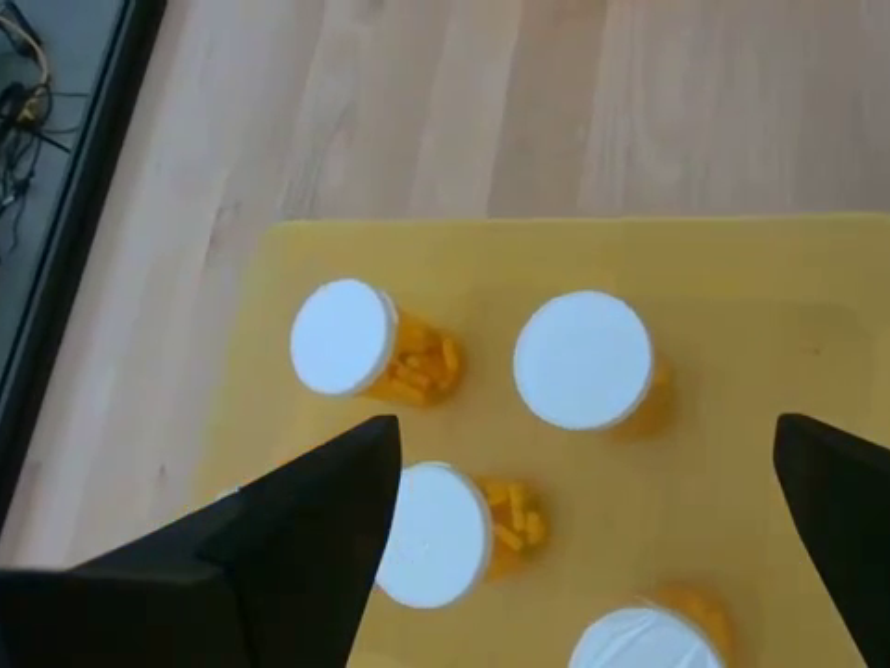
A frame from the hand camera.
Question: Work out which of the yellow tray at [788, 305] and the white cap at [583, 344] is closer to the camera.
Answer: The white cap.

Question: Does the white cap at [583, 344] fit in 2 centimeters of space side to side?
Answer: No.

